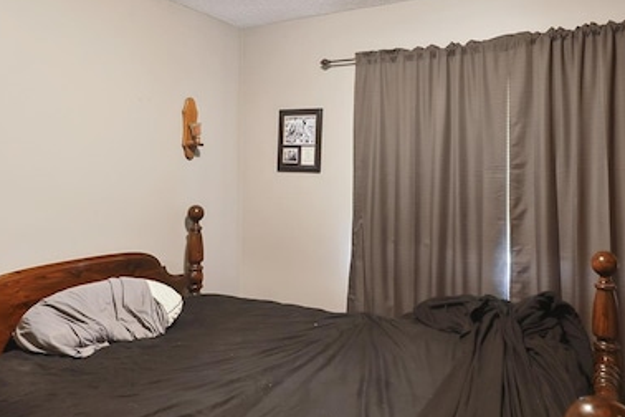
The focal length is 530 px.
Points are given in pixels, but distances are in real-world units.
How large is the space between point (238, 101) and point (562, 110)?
213 cm

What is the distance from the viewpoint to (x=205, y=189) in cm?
358

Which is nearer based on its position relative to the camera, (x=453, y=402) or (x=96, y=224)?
(x=453, y=402)

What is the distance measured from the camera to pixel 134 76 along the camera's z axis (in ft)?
10.2

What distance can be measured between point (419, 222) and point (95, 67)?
76.0 inches

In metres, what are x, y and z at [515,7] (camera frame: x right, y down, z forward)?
(1.08, -1.06, 2.94)

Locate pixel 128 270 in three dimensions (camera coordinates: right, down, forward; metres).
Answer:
(-1.00, 0.34, 2.92)

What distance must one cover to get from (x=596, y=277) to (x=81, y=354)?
7.86 ft

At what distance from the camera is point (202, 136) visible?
3.56 meters

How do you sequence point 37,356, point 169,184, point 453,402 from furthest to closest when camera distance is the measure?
point 169,184 → point 37,356 → point 453,402

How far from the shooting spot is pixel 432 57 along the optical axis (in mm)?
3091

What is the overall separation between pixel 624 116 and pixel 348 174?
154 centimetres

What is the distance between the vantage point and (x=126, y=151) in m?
3.03

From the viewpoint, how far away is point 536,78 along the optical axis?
279 cm

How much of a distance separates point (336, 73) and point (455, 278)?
4.92ft

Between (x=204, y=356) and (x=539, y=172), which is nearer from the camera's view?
(x=204, y=356)

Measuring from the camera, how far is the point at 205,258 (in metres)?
3.61

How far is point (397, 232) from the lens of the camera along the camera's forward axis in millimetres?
3137

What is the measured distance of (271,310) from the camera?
9.51 ft

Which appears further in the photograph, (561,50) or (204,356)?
(561,50)

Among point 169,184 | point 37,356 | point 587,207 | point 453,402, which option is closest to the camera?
point 453,402

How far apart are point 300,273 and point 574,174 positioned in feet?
5.86

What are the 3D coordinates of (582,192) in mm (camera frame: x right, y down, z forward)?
(1348, -73, 2648)
